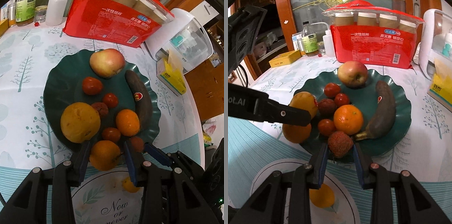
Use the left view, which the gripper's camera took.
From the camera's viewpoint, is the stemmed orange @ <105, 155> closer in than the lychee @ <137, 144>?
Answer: Yes.
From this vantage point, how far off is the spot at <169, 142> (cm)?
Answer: Around 26.3 cm.
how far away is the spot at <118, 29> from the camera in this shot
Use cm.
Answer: That's 24.2 cm.
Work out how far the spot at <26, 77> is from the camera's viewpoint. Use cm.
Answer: Its depth is about 14.8 cm.
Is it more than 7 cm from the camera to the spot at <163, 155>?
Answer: Yes.
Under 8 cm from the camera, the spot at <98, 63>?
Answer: No.
